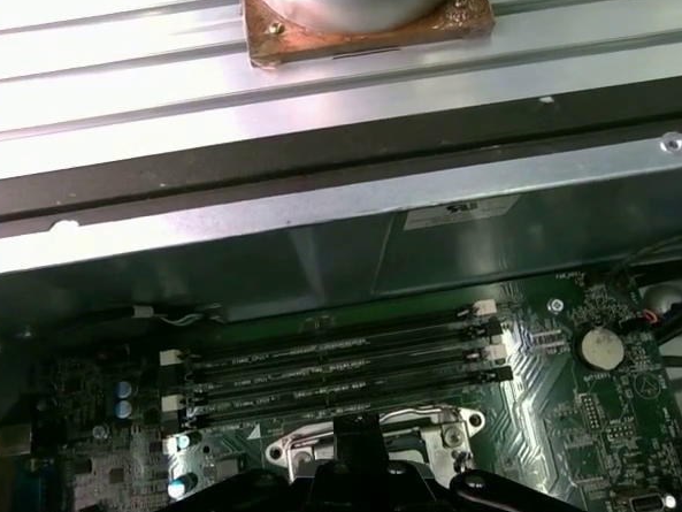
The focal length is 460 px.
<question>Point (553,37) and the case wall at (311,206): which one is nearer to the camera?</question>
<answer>the case wall at (311,206)</answer>
